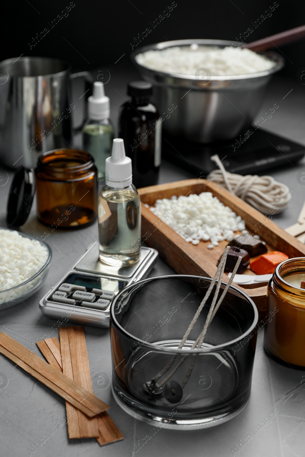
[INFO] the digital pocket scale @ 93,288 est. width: 2.3 in
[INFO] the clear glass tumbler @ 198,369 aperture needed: 4.5 in
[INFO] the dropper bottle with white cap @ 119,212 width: 1.4 in
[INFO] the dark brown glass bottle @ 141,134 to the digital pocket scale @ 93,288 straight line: 8.3 in
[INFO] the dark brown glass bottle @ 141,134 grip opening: 1.7 in
